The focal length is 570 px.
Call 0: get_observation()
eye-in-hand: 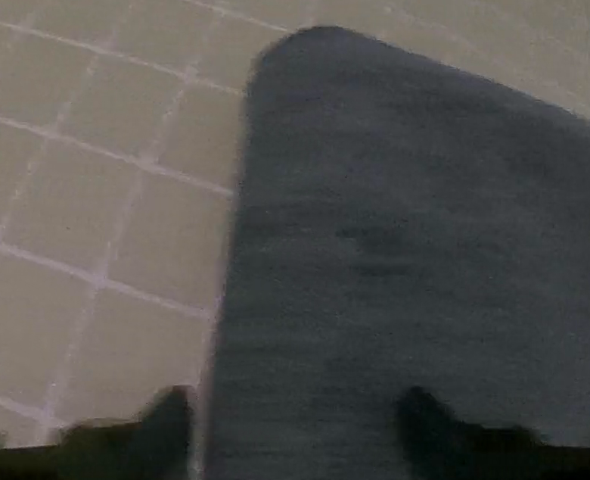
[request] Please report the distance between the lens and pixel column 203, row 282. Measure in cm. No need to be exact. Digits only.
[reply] 18
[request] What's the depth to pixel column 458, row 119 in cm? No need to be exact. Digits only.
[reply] 19
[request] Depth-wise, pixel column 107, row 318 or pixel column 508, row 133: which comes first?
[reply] pixel column 107, row 318
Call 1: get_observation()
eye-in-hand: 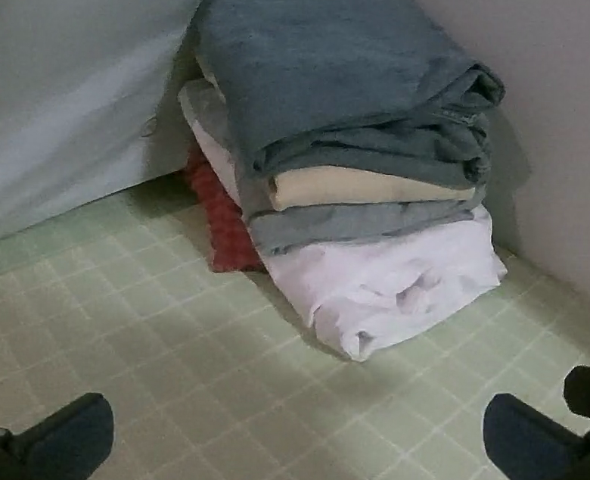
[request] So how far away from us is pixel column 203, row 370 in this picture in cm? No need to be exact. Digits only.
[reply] 41
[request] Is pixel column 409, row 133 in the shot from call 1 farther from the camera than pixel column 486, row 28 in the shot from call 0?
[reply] Yes.
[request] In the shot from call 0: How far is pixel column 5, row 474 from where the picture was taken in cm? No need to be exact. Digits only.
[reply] 7
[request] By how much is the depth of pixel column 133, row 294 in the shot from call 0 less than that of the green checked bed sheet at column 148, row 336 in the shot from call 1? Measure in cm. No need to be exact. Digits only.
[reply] 26
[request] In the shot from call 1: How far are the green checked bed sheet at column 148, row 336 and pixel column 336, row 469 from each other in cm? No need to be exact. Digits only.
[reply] 18
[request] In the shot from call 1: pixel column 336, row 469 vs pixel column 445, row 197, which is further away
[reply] pixel column 445, row 197
